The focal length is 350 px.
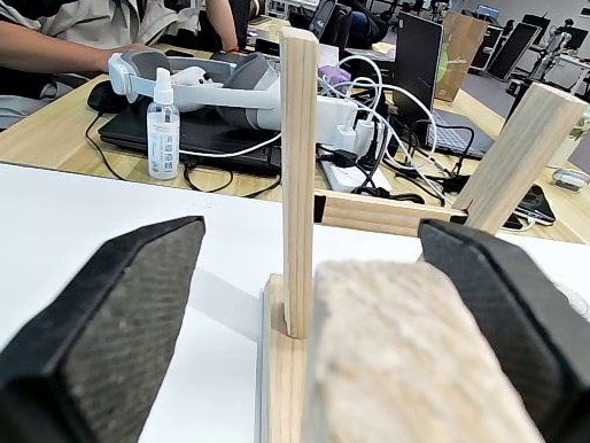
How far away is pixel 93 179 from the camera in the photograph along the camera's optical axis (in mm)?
439

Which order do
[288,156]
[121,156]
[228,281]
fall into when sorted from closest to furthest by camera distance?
[288,156] → [228,281] → [121,156]

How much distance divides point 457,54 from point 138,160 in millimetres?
1113

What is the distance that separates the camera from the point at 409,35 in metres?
0.88

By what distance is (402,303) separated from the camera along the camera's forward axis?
0.223 ft

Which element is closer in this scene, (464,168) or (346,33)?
(464,168)

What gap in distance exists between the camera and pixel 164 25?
976 millimetres

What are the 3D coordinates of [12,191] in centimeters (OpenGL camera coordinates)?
(-30.7, 3.3, -39.3)

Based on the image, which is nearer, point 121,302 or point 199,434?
point 121,302

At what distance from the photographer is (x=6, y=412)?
0.05 meters

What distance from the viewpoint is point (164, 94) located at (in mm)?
423

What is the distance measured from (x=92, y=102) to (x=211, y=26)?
2.079ft

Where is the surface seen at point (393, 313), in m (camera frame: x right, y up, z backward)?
(0.019, -0.018, -0.066)

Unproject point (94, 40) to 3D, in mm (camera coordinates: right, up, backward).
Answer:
(-454, 411, -809)

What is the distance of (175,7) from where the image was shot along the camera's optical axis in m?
1.06

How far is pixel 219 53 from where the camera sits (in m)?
1.10

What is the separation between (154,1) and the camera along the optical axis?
96.0cm

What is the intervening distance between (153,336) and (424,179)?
0.62m

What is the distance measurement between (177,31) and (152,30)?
0.385 ft

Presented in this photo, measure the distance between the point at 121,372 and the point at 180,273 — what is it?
0.03 metres

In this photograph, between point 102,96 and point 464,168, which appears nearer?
point 102,96

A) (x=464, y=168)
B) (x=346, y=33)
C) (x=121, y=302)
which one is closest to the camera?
(x=121, y=302)

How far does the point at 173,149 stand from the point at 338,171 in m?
0.24
